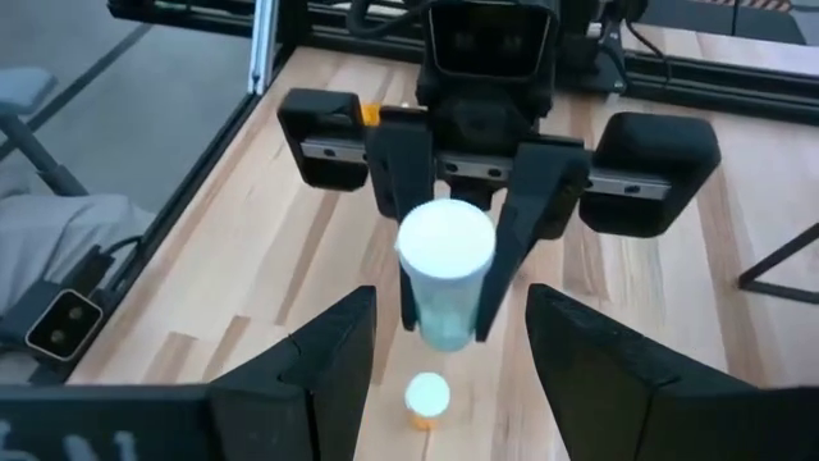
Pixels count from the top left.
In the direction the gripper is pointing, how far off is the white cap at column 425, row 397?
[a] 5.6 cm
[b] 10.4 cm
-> [b] 10.4 cm
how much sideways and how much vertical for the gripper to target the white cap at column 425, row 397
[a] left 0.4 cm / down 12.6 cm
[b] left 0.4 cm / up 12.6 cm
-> [a] left 0.4 cm / down 12.6 cm
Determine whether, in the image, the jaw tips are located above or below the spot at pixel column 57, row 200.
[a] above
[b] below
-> [b] below
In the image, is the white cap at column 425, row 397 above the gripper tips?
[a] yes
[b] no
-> [b] no
